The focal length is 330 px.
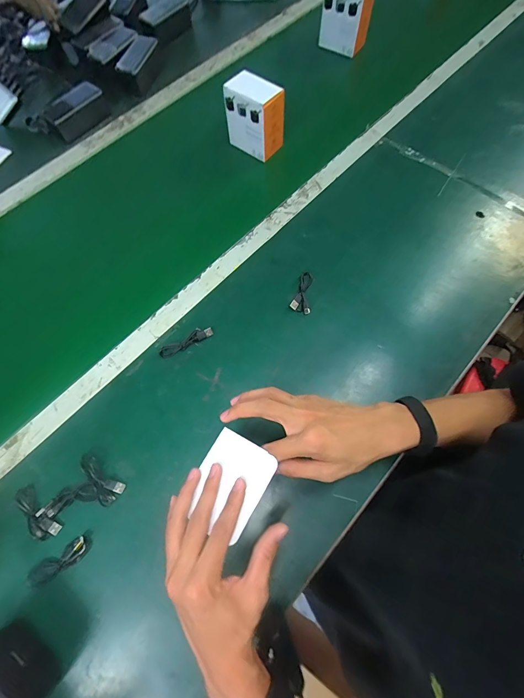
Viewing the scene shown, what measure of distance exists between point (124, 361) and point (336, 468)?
14.29 inches

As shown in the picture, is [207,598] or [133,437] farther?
[133,437]

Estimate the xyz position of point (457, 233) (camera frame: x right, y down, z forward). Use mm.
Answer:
(355, -210, 591)

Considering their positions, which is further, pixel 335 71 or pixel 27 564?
pixel 335 71

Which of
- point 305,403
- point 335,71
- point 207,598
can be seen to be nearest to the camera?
point 207,598

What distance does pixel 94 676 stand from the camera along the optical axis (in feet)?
1.226

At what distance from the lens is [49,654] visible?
0.377 metres

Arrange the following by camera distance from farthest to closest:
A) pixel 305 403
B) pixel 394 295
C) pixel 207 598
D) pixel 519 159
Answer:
pixel 519 159 → pixel 394 295 → pixel 305 403 → pixel 207 598

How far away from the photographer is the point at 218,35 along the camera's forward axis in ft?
3.336

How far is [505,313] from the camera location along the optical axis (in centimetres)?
52.7

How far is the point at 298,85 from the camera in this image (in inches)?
42.93

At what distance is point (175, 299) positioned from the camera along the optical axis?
56.1cm

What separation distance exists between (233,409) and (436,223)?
52.8 centimetres

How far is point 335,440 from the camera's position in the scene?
332 mm

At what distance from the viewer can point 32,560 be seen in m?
0.416

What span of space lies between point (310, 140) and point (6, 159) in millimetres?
1087

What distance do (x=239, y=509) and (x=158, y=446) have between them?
0.205m

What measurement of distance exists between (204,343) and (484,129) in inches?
31.17

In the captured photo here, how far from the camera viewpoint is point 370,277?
0.573m

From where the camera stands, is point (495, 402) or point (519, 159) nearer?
point (495, 402)

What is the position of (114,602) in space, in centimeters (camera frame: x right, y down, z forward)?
(-18.3, 31.4, 40.2)

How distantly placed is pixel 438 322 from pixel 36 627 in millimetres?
688

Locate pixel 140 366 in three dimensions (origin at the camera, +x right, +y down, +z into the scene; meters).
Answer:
(-0.193, 0.028, 0.516)
